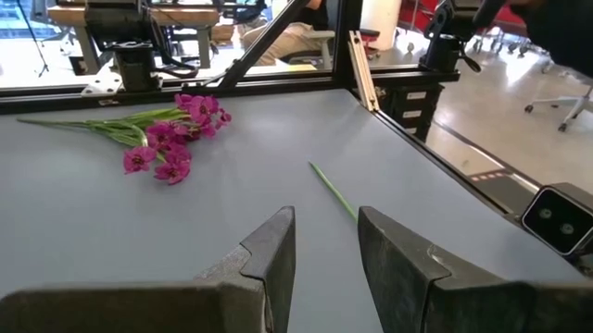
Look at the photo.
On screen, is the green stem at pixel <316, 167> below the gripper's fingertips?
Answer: no
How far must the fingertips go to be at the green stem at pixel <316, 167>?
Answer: approximately 240 mm
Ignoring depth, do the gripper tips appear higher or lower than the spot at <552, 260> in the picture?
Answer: higher
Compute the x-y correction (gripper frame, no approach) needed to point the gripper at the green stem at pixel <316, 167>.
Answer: right: 9 mm, down: 62 mm
